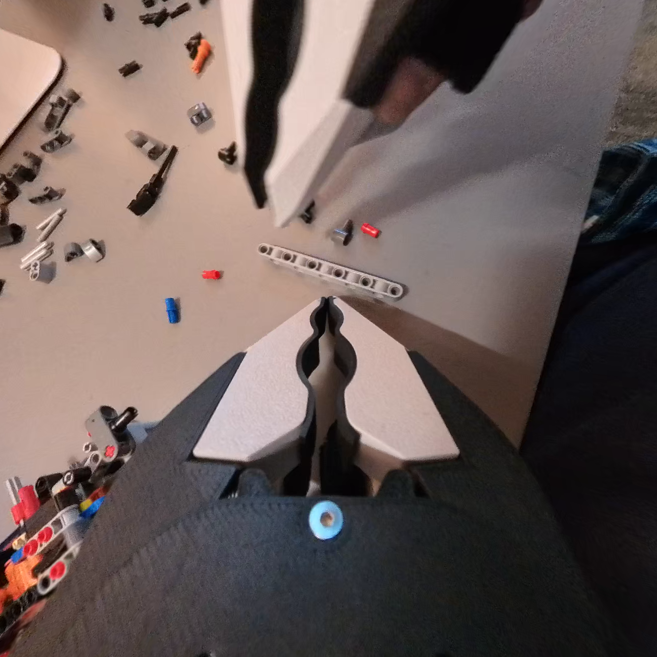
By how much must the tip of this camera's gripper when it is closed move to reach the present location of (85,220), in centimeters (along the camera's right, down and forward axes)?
(-18.0, -6.5, 5.3)

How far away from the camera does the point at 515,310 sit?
0.138 m

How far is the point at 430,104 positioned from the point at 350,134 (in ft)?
0.419

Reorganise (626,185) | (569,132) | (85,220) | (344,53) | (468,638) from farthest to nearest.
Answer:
(85,220) → (569,132) → (626,185) → (344,53) → (468,638)

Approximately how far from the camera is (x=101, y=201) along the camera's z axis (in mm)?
206

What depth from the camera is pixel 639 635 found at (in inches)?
3.11

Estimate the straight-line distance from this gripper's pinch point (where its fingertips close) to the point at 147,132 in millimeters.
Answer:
204

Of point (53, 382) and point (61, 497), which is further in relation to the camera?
point (53, 382)

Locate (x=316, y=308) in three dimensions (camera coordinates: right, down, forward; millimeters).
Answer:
(-5, -9, 121)

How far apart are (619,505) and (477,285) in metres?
0.099

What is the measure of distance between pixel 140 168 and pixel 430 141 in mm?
207

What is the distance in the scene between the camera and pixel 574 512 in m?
0.101

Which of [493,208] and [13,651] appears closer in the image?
[13,651]

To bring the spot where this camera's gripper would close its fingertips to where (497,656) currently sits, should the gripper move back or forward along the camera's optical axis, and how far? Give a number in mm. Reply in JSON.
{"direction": "back", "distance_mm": 115}

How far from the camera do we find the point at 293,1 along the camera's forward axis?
8.7cm

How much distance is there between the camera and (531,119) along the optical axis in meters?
0.157

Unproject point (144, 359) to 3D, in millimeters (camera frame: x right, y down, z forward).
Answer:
(-113, 19, 170)

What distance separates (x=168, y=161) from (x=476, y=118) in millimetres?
207

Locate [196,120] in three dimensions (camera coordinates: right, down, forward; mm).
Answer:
(-96, -152, 201)

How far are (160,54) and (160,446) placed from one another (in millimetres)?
321

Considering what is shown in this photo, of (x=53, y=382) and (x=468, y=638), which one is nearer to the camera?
(x=468, y=638)

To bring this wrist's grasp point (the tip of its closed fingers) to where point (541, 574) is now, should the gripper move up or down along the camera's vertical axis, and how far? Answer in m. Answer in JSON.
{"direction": "down", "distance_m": 0.056}

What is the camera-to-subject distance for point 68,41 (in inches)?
10.17

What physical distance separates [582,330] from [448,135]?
0.429 feet

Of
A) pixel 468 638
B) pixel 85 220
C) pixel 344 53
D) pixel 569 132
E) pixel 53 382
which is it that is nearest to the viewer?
pixel 468 638

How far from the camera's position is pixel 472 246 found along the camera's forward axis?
149 millimetres

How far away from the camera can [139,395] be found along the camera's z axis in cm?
16.5
